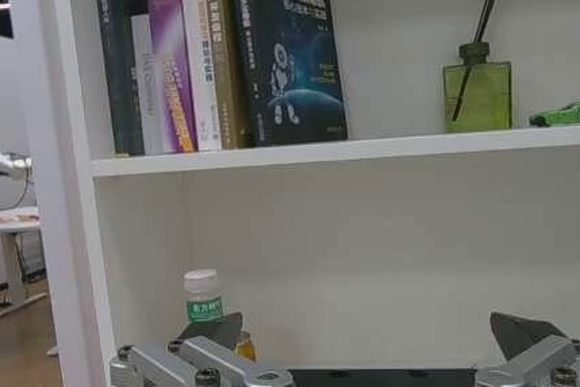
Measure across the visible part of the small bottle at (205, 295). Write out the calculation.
Actual size ≈ 3.7 cm
Edges: (186, 297), (219, 294)
Size in the image = √((219 − 186)² + (297 − 294)²) = 33 px
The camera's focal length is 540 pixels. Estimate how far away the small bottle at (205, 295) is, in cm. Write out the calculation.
Distance from the camera = focal length × actual size / size in the image = 540 × 3.7 / 33 = 60.5 cm
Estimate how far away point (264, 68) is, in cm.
60.0
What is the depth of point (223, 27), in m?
0.585
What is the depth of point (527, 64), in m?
0.736
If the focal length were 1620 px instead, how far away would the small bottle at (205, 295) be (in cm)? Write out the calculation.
Distance from the camera = focal length × actual size / size in the image = 1620 × 3.7 / 33 = 181.6 cm
